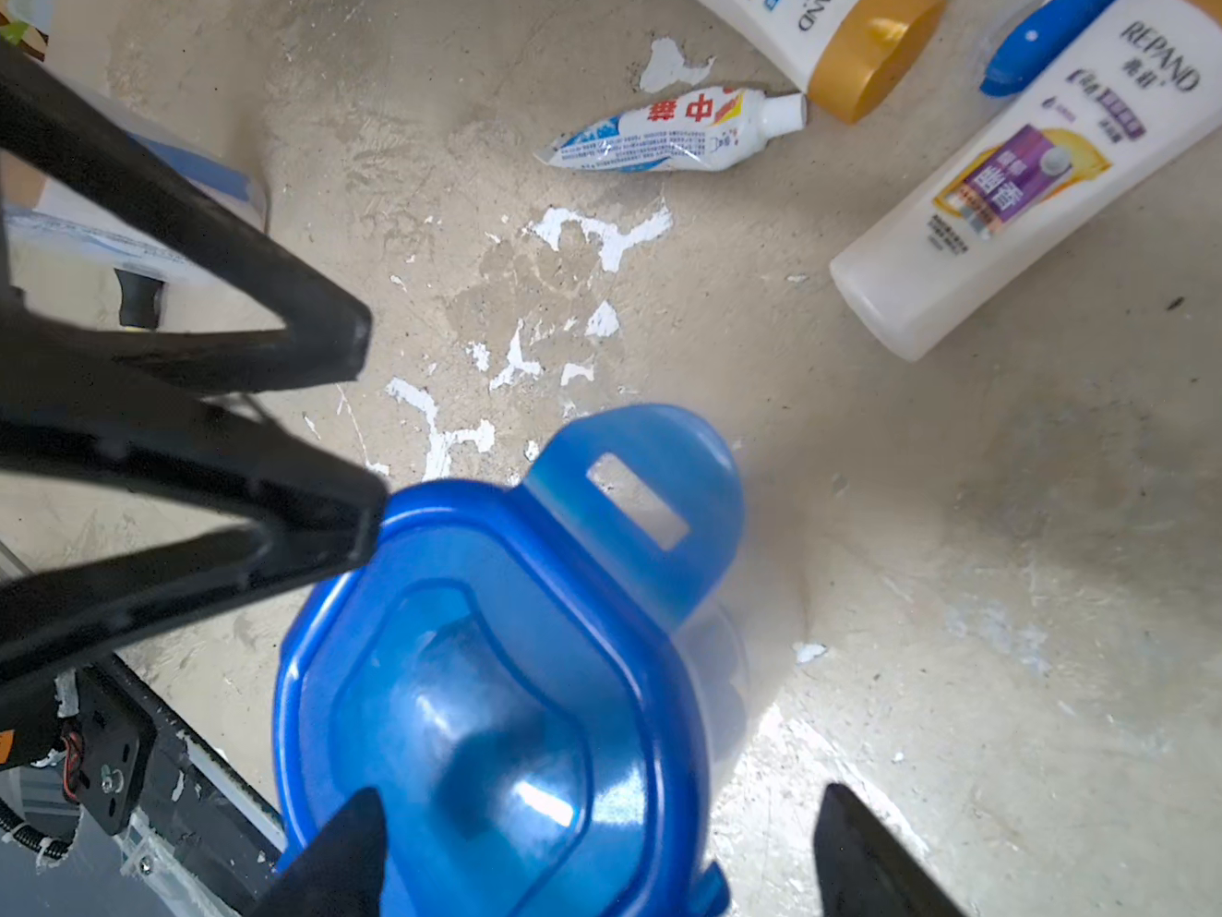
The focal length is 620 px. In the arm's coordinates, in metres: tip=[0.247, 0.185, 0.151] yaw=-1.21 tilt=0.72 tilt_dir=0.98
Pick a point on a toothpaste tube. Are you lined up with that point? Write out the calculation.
Toothpaste tube: pixel (706, 129)
Going straight down, the gripper lands at: (780, 662)
Error right in the picture ~ -0.019 m
Error up in the picture ~ 0.181 m
Picture right, in the arm's axes = (cos(yaw), sin(yaw)) = (cos(-1.21), sin(-1.21)) = (0.353, -0.936)
Picture up, in the arm's axes = (-sin(yaw), cos(yaw)) = (0.936, 0.353)
Move = error right * picture right + error up * picture up = -0.019 * (0.353, -0.936) + 0.181 * (0.936, 0.353) = (0.163, 0.082) m
New position = tip + move = (0.247, 0.185) + (0.163, 0.082) = (0.410, 0.267) m
Distance to move = sqrt(0.163**2 + 0.082**2) = 0.182 m
Lined up (within 0.02 m)? 0.182 >= 0.02, so no
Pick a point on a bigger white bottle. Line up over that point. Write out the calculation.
Bigger white bottle: pixel (1217, 21)
Going straight down, the gripper lands at: (780, 662)
Error right in the picture ~ 0.118 m
Error up in the picture ~ 0.163 m
Picture right, in the arm's axes = (cos(yaw), sin(yaw)) = (cos(-1.21), sin(-1.21)) = (0.353, -0.936)
Picture up, in the arm's axes = (-sin(yaw), cos(yaw)) = (0.936, 0.353)
Move = error right * picture right + error up * picture up = 0.118 * (0.353, -0.936) + 0.163 * (0.936, 0.353) = (0.194, -0.053) m
New position = tip + move = (0.247, 0.185) + (0.194, -0.053) = (0.441, 0.132) m
Distance to move = sqrt(0.194**2 + (-0.053)**2) = 0.201 m
Lined up to begin with (within 0.02 m)? 0.201 >= 0.02, so no
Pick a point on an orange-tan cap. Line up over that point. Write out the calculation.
Orange-tan cap: pixel (879, 41)
Going straight down, the gripper lands at: (780, 662)
Error right in the picture ~ 0.040 m
Error up in the picture ~ 0.186 m
Picture right, in the arm's axes = (cos(yaw), sin(yaw)) = (cos(-1.21), sin(-1.21)) = (0.353, -0.936)
Picture up, in the arm's axes = (-sin(yaw), cos(yaw)) = (0.936, 0.353)
Move = error right * picture right + error up * picture up = 0.040 * (0.353, -0.936) + 0.186 * (0.936, 0.353) = (0.188, 0.028) m
New position = tip + move = (0.247, 0.185) + (0.188, 0.028) = (0.435, 0.213) m
Distance to move = sqrt(0.188**2 + 0.028**2) = 0.190 m
Lined up to begin with (within 0.02 m)? 0.190 >= 0.02, so no
